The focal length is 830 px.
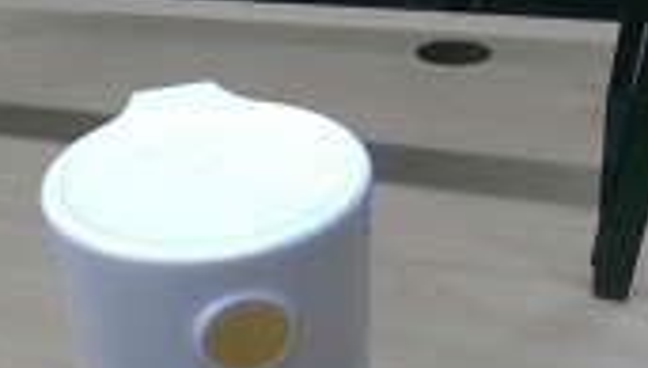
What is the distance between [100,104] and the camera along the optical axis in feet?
2.066

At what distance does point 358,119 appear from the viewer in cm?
60.0

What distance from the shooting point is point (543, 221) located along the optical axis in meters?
0.476

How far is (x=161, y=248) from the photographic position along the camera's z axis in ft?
0.505

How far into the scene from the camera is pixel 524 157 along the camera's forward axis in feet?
1.790

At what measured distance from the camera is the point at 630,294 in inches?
16.29

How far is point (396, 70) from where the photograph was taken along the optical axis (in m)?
0.683

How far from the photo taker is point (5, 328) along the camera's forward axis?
38.0 centimetres

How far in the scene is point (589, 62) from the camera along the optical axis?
27.12 inches
